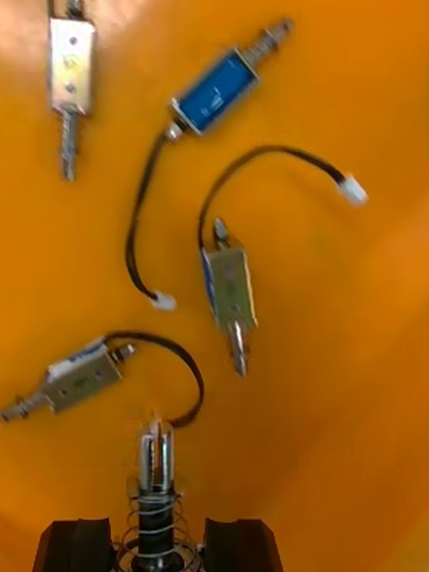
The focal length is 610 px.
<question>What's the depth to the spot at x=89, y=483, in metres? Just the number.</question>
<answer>0.252</answer>
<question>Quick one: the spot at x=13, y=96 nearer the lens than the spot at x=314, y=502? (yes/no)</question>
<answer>Yes</answer>
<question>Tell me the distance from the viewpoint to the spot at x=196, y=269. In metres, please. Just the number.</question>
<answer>0.233</answer>
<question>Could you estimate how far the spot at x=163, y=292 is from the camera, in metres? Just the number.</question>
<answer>0.232</answer>
